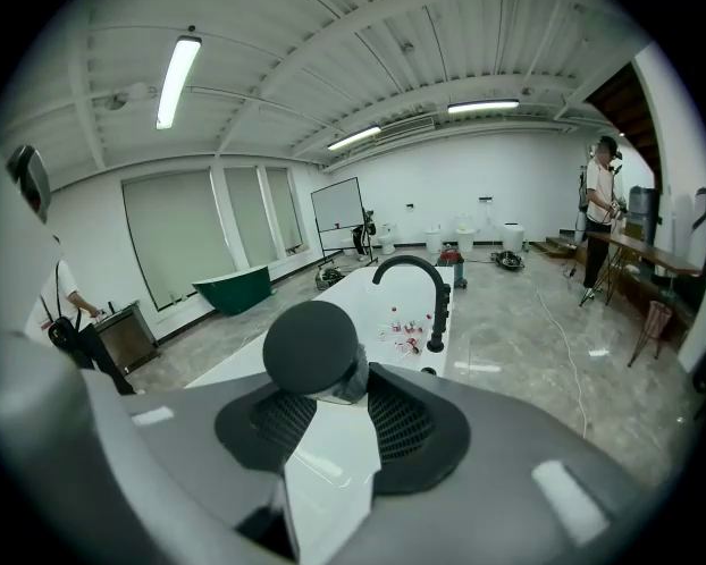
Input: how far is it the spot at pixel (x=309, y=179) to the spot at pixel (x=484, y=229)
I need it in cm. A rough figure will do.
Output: 479 centimetres
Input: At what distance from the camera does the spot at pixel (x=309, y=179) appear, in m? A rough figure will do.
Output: 4.38 metres
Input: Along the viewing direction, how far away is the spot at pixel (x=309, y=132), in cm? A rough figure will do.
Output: 288 centimetres
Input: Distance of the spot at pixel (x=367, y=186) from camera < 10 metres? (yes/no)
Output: yes
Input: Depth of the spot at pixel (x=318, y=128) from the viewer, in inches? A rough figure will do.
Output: 111 inches
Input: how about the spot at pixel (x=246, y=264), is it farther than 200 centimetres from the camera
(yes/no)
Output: yes
